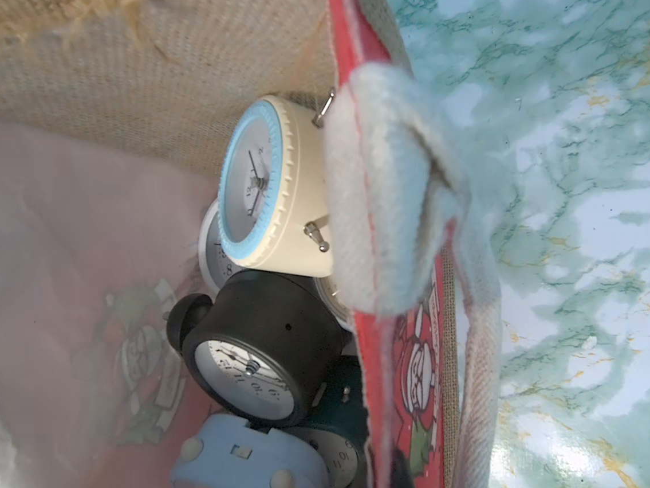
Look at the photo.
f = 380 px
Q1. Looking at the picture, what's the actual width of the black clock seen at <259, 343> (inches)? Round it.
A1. 3 inches

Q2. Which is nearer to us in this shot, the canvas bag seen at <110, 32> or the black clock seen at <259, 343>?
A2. the canvas bag

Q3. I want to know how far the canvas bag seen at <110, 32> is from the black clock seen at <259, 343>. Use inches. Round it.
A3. 6 inches

